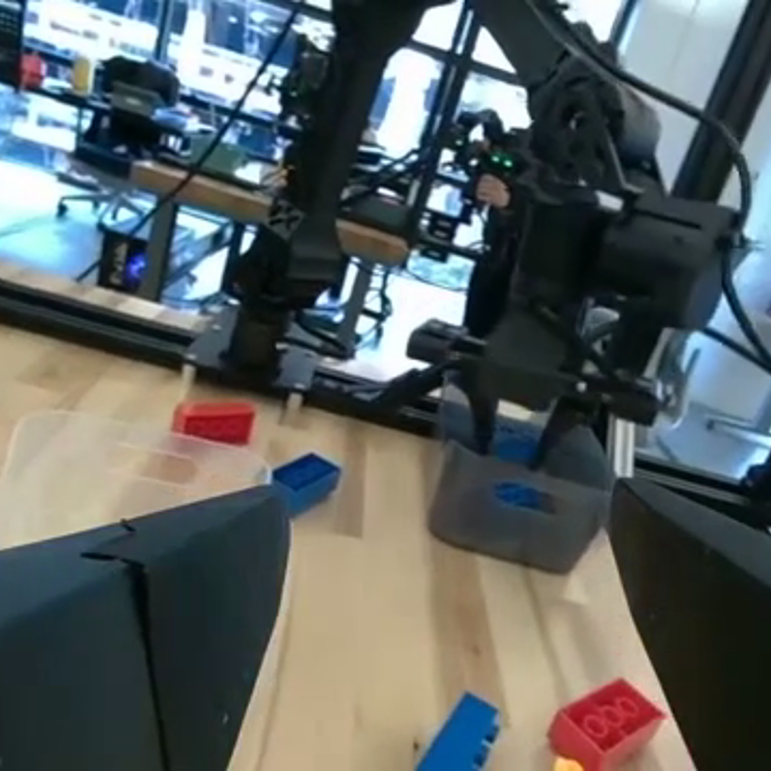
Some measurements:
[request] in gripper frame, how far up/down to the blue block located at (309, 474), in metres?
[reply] down 0.187
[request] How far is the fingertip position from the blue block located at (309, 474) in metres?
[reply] 0.434
